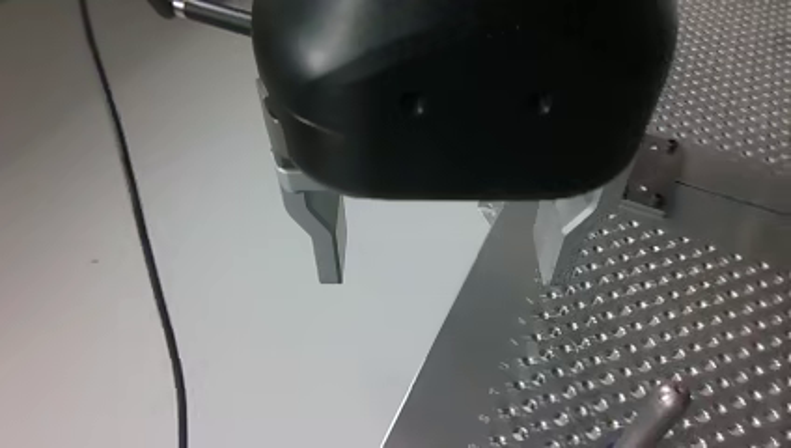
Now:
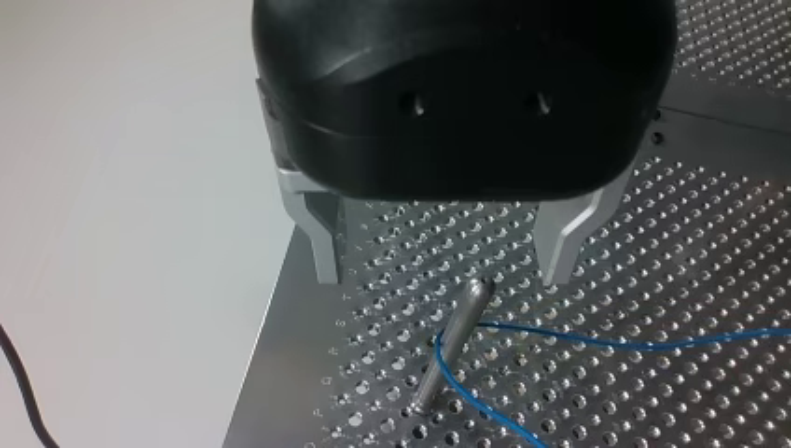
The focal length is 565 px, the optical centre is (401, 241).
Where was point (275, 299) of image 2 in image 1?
[430, 354]
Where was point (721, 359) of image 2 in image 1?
out of view
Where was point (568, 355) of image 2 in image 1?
out of view
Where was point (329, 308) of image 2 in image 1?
[483, 374]
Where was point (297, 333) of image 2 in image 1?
[448, 393]
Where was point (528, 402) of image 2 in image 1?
out of view
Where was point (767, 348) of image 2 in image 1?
out of view
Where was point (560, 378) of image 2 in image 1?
out of view
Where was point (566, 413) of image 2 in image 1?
out of view
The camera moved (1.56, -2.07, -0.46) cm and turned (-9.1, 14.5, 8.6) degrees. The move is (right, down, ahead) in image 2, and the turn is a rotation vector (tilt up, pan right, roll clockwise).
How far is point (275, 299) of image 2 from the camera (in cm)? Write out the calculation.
In image 1: (430, 354)
Lens distortion: small
Corrected for the turn = (430, 354) rotated by (9.1, -14.5, -8.6) degrees = (296, 269)
Shift in y = 269 - 299 = -30 px
Pixels from centre = 269 - 241 = 28 px
Depth = (focal length * move down - pixels from centre * move ahead) / shift = (565 * (-2.07) - 28 * (-0.46)) / (-30) = (-1169.55 - (-12.88)) / (-30) = -1156.67 / (-30) = 38.6 cm
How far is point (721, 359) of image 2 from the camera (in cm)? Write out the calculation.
In image 1: out of view, so can't triangulate
Depth by eye ≈ 40.2 cm
